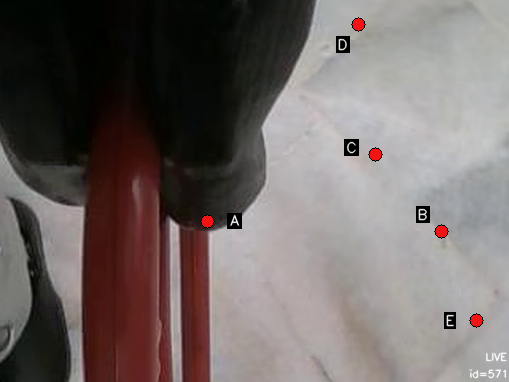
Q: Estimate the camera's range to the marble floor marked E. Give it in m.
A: Approx. 0.678 m
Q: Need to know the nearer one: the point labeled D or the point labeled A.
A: The point labeled A
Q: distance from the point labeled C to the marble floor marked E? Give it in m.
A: Approx. 0.201 m
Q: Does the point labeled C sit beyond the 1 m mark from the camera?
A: No
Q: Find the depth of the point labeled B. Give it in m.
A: Approx. 0.701 m
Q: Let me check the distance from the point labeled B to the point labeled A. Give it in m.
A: Approx. 0.648 m
